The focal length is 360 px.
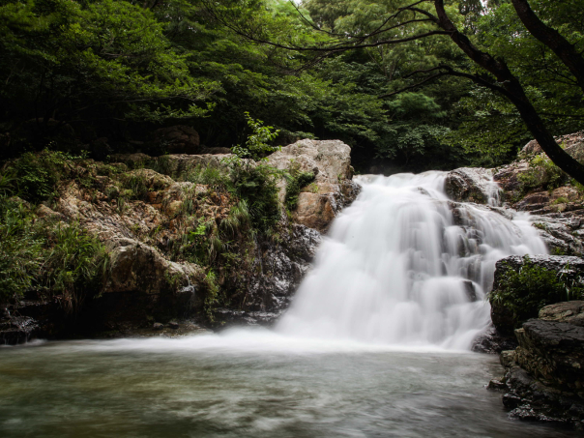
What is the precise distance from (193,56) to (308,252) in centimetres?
894

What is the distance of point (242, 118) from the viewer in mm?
15351

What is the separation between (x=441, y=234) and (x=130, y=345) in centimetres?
818

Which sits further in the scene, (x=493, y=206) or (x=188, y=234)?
(x=493, y=206)

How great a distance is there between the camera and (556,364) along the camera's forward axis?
10.8 feet

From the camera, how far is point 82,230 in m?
6.69

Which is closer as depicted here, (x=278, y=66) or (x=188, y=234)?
(x=278, y=66)

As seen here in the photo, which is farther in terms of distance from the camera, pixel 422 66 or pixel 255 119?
pixel 422 66

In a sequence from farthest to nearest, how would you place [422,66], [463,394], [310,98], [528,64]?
[422,66], [310,98], [528,64], [463,394]

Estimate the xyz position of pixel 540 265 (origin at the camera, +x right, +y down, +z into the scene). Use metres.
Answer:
(4.45, 0.83, 6.39)

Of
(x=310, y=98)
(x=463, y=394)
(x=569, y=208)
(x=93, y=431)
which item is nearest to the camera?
(x=93, y=431)

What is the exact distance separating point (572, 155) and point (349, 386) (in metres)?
12.9

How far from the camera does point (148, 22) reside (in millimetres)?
8851

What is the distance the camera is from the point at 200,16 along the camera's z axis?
13.5 metres

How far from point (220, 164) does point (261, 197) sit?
172cm

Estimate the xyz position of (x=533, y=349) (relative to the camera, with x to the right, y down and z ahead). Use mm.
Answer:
(2516, 1361, 3717)

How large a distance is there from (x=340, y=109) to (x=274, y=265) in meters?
11.8

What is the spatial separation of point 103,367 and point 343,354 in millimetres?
3577

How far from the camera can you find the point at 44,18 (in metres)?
6.63

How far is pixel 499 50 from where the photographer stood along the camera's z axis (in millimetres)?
4598

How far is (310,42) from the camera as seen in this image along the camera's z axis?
48.9 feet

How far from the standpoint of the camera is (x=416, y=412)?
3.36m

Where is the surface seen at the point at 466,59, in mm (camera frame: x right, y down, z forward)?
(10832, -9907, 22127)
